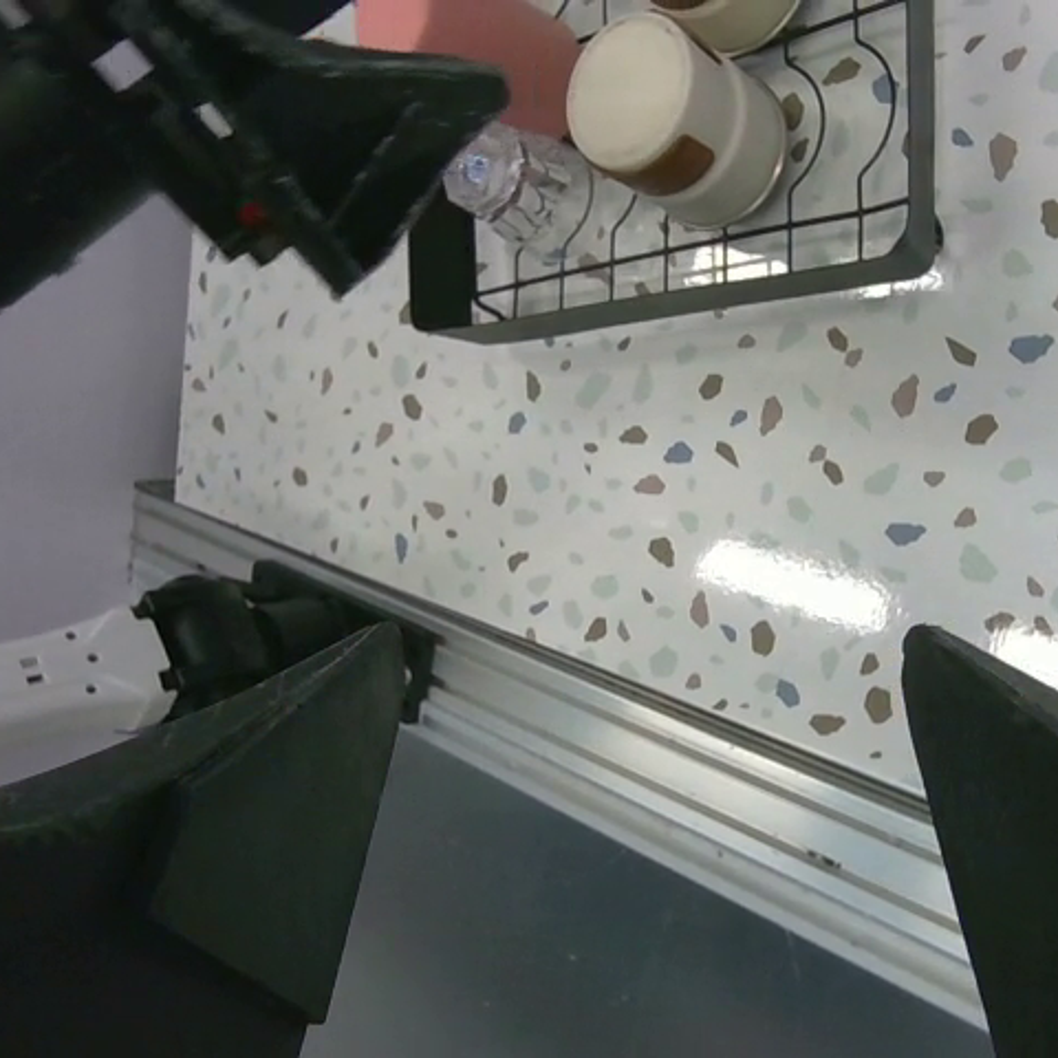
In a horizontally flipped copy of this photo, is the short tan-and-metallic cup near (668, 115) to the right or left of the red-pink cup near (505, 34)?
Options: right | left
left
From the camera's view, is it untrue that the short tan-and-metallic cup near (668, 115) is not to the right of the red-pink cup near (505, 34)?
Options: yes | no
yes
